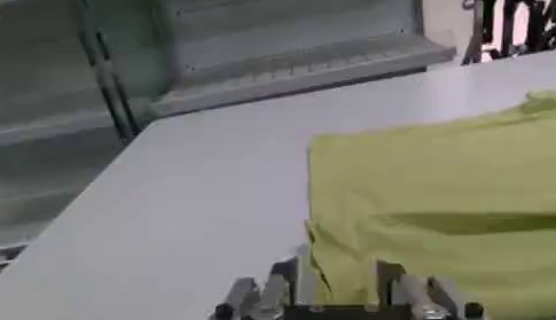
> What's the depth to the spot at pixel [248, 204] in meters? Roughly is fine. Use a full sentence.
The photo places the spot at pixel [248, 204] at a depth of 0.38 m.
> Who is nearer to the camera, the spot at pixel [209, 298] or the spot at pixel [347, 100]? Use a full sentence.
Looking at the spot at pixel [209, 298] and the spot at pixel [347, 100], what sits nearer the lens is the spot at pixel [209, 298].
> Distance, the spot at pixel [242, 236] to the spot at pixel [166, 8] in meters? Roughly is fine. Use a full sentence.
In the real scene, the spot at pixel [242, 236] and the spot at pixel [166, 8] are separated by 1.25 m, point to point.
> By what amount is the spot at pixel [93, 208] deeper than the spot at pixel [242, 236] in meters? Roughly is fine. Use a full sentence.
The front-to-back separation from the spot at pixel [242, 236] back to the spot at pixel [93, 208] is 0.11 m.
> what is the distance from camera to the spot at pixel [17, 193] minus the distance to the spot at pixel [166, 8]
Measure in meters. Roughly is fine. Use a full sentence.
From the viewpoint, the spot at pixel [17, 193] is farther than the spot at pixel [166, 8] by approximately 0.23 m.
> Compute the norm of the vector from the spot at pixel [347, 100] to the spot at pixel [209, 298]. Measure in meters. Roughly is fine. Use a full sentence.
Between the spot at pixel [347, 100] and the spot at pixel [209, 298], the distance is 0.43 m.
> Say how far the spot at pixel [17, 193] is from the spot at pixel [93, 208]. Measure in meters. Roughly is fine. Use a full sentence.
The spot at pixel [93, 208] lies at a distance from the spot at pixel [17, 193] of about 1.44 m.
